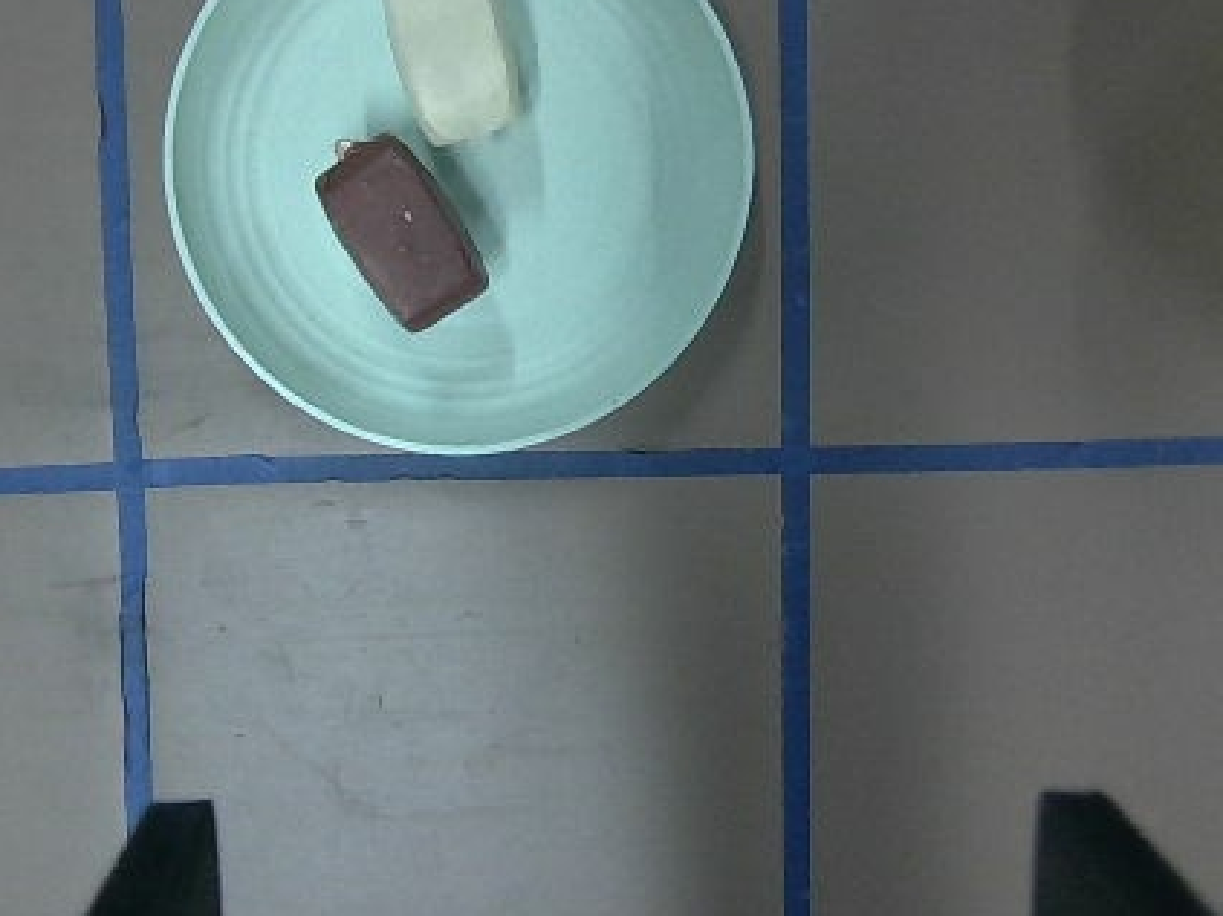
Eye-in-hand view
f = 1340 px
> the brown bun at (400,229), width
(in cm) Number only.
3.6
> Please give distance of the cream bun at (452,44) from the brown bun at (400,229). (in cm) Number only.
6.1
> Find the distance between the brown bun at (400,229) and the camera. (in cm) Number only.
43.3
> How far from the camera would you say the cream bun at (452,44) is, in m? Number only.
0.428
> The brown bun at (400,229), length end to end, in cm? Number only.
6.4
